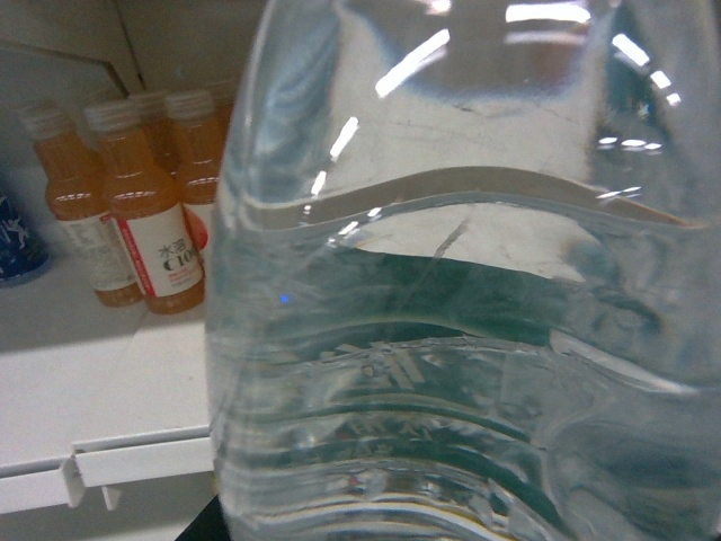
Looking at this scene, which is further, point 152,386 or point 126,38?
point 126,38

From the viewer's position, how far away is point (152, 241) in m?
0.407

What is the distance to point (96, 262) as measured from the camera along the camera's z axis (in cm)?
44.8

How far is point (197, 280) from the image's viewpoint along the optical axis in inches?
17.70

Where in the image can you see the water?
(451, 337)

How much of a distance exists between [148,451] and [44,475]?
0.241 feet

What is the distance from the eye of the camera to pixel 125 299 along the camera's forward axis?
1.562 feet

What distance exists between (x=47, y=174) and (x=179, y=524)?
44.8 cm

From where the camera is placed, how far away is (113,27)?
45.7 cm

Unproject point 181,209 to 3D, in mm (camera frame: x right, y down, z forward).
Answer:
(-176, -68, 417)

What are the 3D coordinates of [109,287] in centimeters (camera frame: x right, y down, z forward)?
(-27.3, 0.6, 46.6)

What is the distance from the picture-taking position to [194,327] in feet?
1.397

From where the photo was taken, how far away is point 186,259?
433mm

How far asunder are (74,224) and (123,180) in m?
0.083

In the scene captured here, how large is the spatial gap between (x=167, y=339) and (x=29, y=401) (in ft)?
0.377

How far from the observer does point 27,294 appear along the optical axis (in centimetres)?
52.2

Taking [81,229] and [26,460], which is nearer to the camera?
[26,460]
